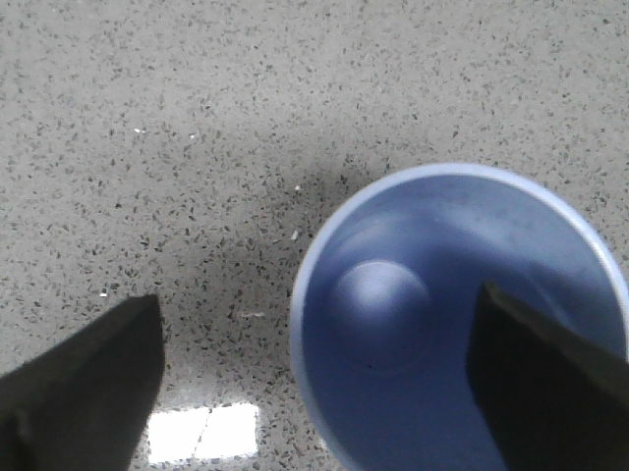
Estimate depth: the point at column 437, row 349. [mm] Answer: 197
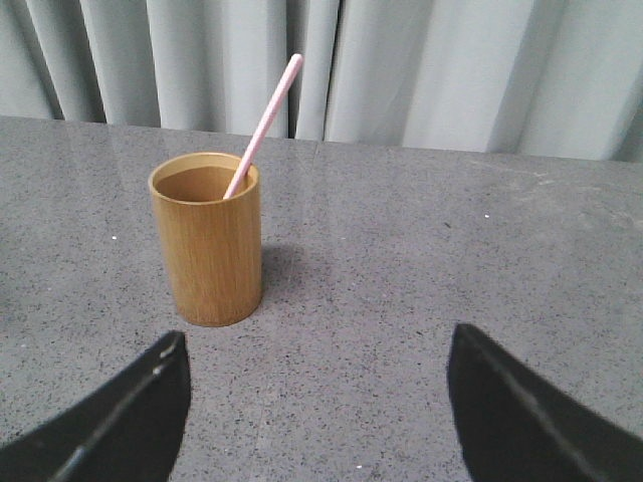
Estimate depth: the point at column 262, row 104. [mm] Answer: 711
